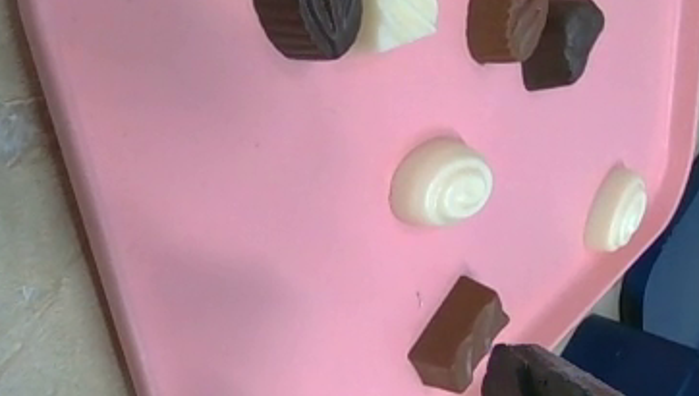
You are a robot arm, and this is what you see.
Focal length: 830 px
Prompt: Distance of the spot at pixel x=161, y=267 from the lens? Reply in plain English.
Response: About 18.6 centimeters.

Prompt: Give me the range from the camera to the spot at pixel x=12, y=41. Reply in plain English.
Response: About 14.8 centimeters.

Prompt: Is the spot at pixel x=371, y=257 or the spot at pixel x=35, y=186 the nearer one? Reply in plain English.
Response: The spot at pixel x=35, y=186 is nearer the lens.

